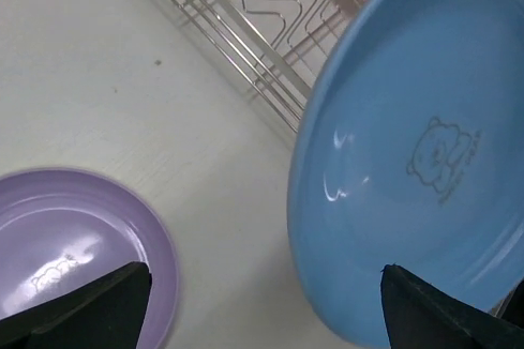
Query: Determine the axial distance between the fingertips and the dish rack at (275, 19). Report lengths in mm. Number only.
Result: 423
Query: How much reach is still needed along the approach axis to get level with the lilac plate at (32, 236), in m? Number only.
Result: 0.143
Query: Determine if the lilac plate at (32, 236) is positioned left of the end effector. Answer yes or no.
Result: Yes.
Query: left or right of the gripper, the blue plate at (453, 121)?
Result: right
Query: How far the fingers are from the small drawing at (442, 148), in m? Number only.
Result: 0.126
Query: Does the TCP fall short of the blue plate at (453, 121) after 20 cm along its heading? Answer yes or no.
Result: No.
